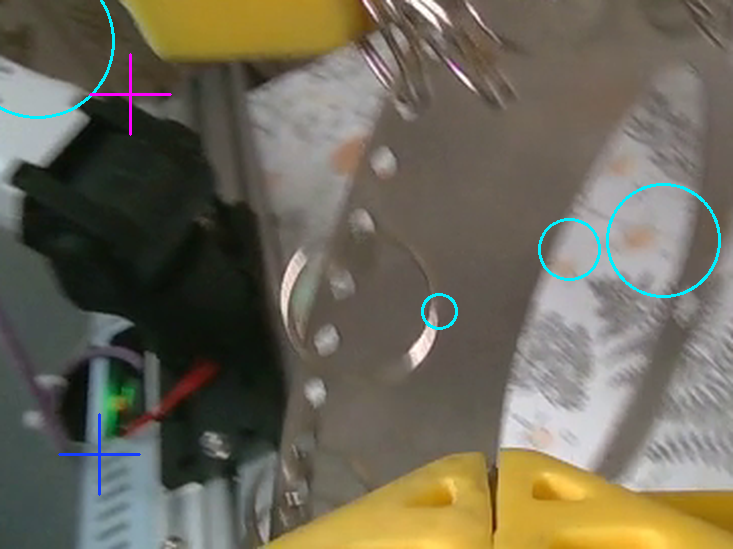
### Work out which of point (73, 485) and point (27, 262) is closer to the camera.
Point (73, 485).

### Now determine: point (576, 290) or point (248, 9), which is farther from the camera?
Point (576, 290).

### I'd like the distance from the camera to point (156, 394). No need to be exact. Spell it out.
Forty-eight centimetres.

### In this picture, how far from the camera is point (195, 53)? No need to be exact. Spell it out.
Twelve centimetres.

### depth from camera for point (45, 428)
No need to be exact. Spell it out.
Forty-nine centimetres.

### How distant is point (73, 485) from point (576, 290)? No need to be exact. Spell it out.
Twenty-nine centimetres.

